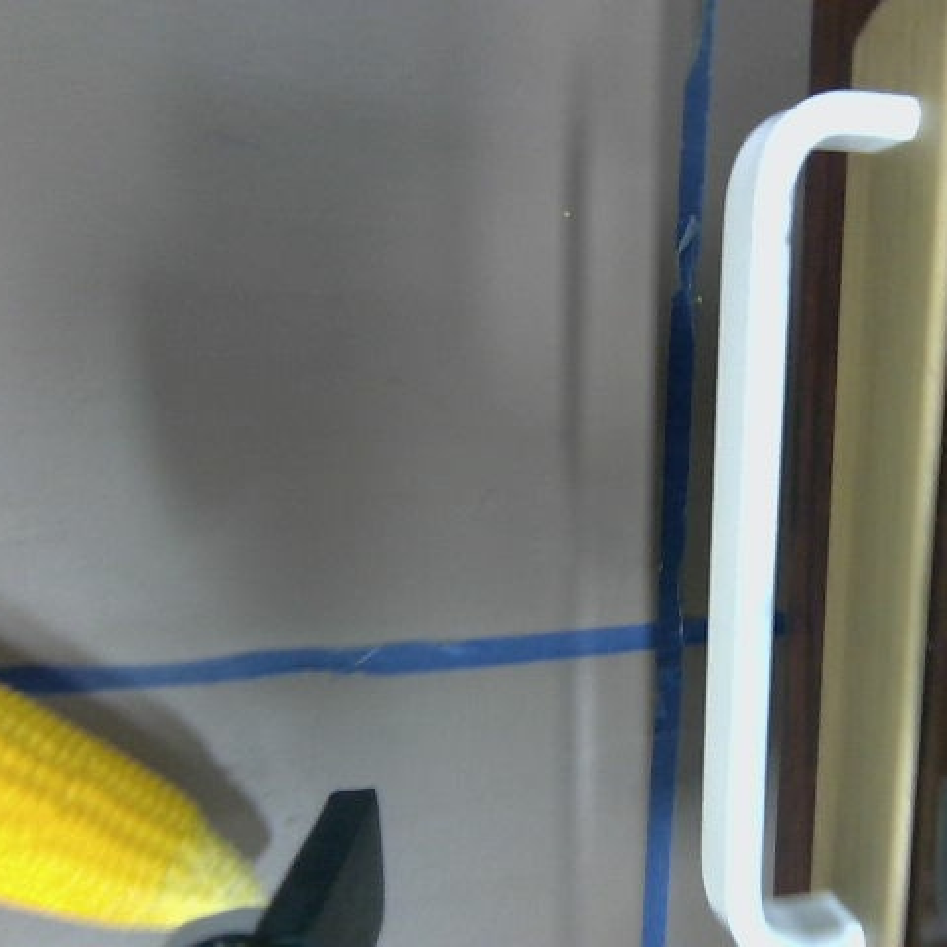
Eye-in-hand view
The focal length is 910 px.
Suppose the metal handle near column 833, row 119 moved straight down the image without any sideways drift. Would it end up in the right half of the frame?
yes
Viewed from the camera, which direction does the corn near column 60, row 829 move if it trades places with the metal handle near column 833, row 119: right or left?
right
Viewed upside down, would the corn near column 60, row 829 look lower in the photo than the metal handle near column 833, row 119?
no
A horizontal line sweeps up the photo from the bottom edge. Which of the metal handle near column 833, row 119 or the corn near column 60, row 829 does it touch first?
the corn
